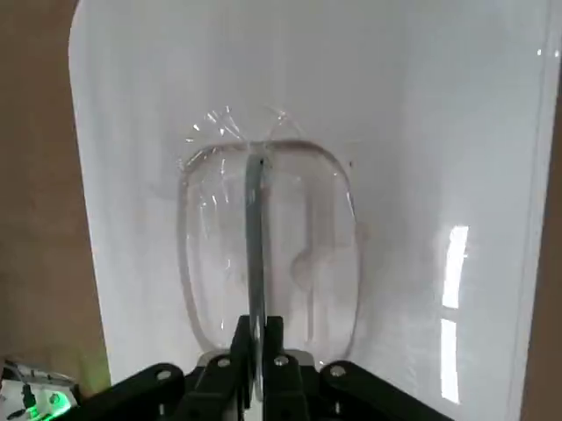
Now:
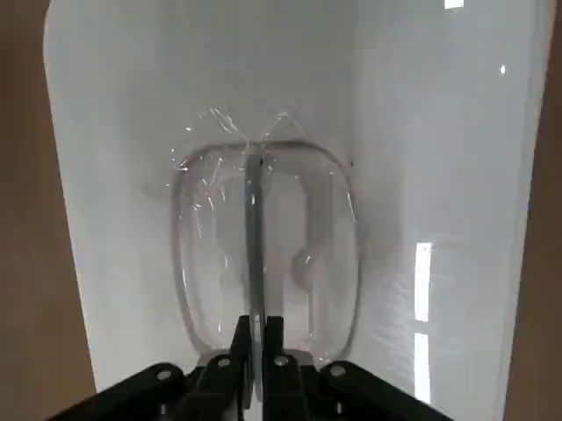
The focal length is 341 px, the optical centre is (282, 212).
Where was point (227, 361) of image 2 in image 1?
on the gripper
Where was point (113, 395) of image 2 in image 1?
on the gripper
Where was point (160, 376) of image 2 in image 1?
on the gripper
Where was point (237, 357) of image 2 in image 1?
on the gripper
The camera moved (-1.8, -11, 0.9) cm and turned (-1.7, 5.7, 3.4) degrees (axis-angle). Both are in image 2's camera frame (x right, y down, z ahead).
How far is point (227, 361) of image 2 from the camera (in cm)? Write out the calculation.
Same point in image 1: it moves with the camera, so can't triangulate
Estimated depth ≈ 11.0 cm
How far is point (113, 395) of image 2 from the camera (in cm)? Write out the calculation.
Same point in image 1: it moves with the camera, so can't triangulate
Estimated depth ≈ 9.4 cm
